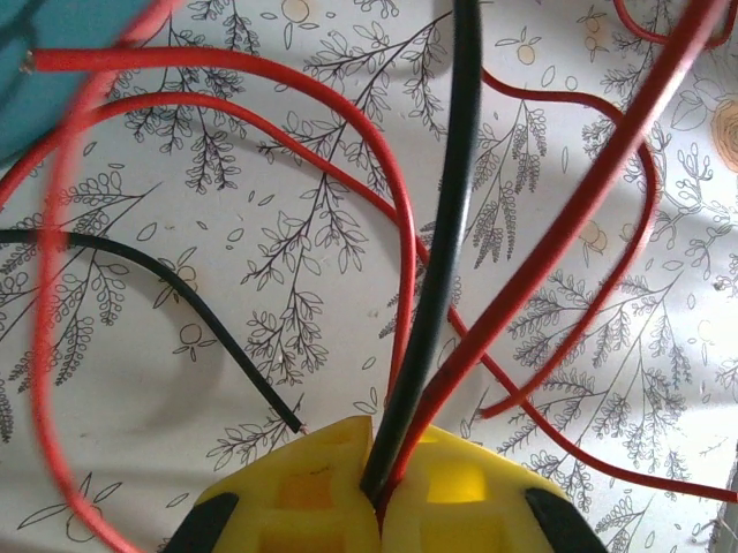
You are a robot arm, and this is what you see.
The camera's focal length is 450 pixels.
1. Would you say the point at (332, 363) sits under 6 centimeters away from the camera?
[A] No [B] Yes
A
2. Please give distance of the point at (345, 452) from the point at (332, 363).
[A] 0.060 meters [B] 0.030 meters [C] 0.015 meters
A
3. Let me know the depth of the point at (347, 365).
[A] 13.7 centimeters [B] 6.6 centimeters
A
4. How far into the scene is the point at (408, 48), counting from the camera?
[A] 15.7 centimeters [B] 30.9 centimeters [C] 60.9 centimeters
A
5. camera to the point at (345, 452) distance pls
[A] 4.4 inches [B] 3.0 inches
B
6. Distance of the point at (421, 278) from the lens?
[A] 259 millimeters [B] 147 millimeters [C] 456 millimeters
B
